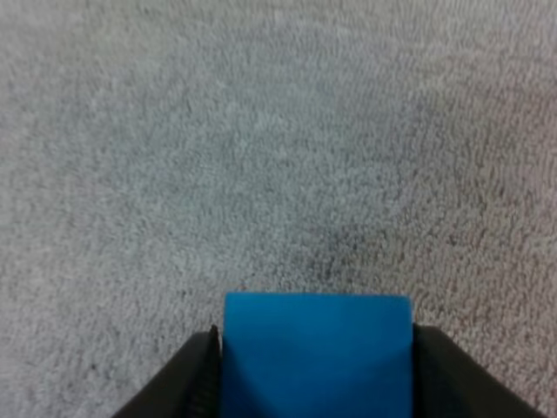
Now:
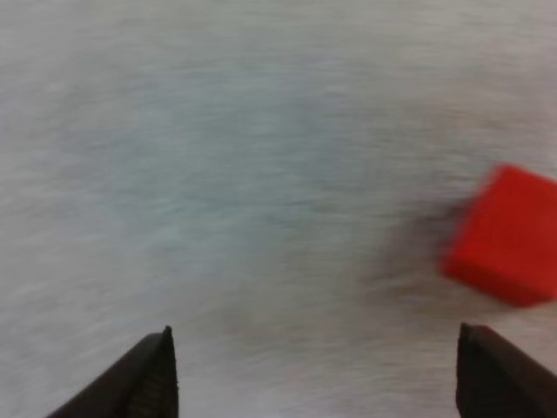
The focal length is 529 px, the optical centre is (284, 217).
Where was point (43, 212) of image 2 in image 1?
[302, 32]
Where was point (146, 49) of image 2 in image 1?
out of view
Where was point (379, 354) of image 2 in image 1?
out of view
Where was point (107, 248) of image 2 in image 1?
[375, 81]
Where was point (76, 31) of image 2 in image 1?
out of view
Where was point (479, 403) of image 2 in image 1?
on the gripper
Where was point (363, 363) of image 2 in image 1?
out of view
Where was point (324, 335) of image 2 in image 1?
out of view
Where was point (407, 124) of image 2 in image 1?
out of view
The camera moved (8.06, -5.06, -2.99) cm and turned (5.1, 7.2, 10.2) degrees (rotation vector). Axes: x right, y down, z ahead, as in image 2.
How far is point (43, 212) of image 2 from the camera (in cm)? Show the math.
In image 1: (302, 32)
Lens distortion: small
Without the rotation = (302, 32) rotated by (-5.1, -7.2, -10.2) degrees = (208, 88)
Shift in x = 208 − 43 = 165 px
Pixels from centre = 208 − 284 = -76 px
Depth = (focal length × move right − pixels from centre × move ahead) / shift = (529 × 8.06 − (-76) × (-2.99)) / 165 = (4263.74 − 227.24) / 165 = 4036.5 / 165 = 24.5 cm
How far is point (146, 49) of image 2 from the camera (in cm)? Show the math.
In image 1: out of view, so can't triangulate
Depth ≈ 26.6 cm
